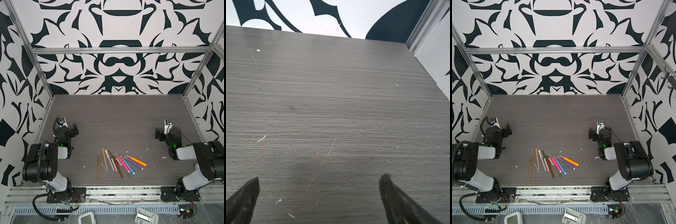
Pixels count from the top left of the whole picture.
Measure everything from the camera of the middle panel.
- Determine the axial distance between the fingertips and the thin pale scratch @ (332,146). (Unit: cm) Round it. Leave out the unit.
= 7
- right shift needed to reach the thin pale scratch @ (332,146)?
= yes
